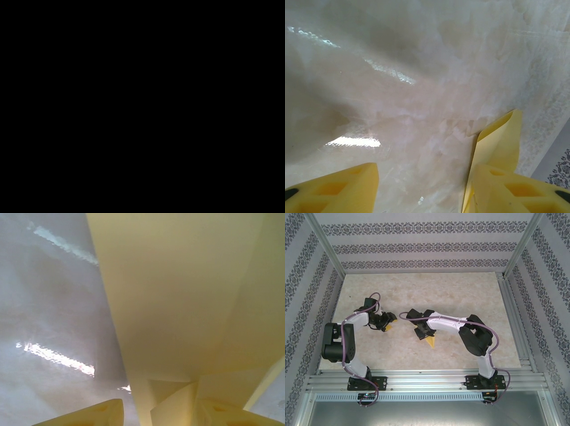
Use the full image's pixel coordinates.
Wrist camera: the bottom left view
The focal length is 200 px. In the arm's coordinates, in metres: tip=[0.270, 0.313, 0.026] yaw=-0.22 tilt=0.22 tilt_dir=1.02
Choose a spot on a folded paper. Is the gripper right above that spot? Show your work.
Folded paper: pixel (189, 302)
Spot straight below the gripper: (157, 386)
Error right in the picture ≈ 0.017 m
Error up in the picture ≈ 0.048 m
Picture right, in the arm's axes = (cos(yaw), sin(yaw)) = (cos(-0.22), sin(-0.22)) = (0.976, -0.218)
Picture up, in the arm's axes = (-sin(yaw), cos(yaw)) = (0.218, 0.976)
Move = error right × picture right + error up × picture up = 0.017 × (0.976, -0.218) + 0.048 × (0.218, 0.976) = (0.027, 0.043) m
Goal = tip + move = (0.270, 0.313) + (0.027, 0.043) = (0.297, 0.356) m
Distance to move = √(0.027² + 0.043²) = 0.051 m
Lined up (within 0.02 m)? 0.051 ≥ 0.02, so no
